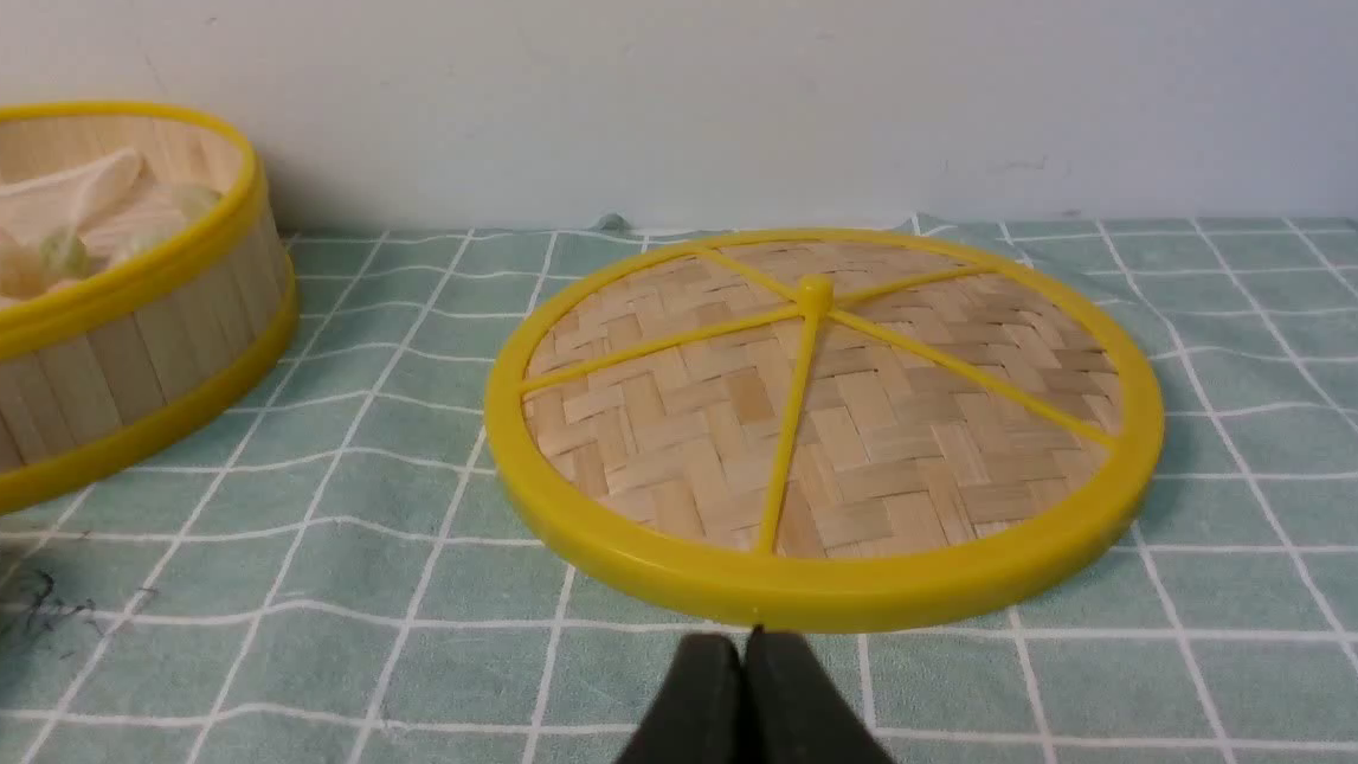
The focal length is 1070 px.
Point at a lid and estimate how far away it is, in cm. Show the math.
Location: (826, 429)
Opposite edges: (487, 430), (1164, 430)
Size in pixels = 1164 - 487 = 677 px
True size: about 24.5 cm
Depth = focal length * true size / size in pixels = 1070 * 24.5 / 677 = 38.7 cm
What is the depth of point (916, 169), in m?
0.554
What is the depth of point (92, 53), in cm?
53.6
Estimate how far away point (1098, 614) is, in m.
0.336
